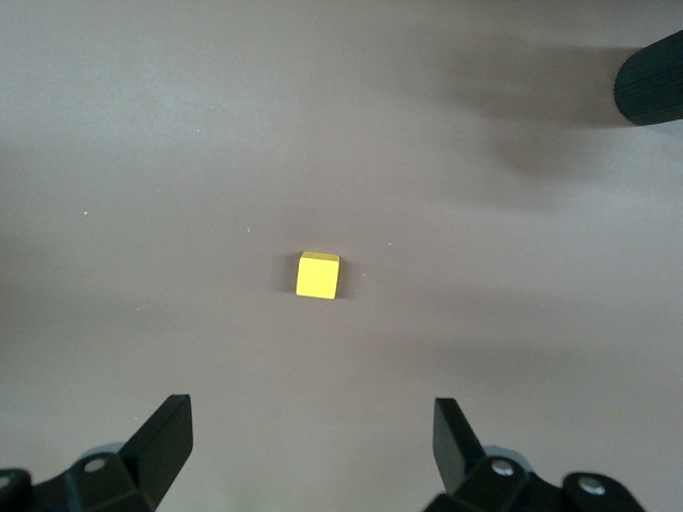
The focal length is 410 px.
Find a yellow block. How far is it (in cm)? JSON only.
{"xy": [318, 269], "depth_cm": 51.1}
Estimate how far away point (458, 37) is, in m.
0.51
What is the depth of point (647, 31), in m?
0.51
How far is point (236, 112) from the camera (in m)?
0.53
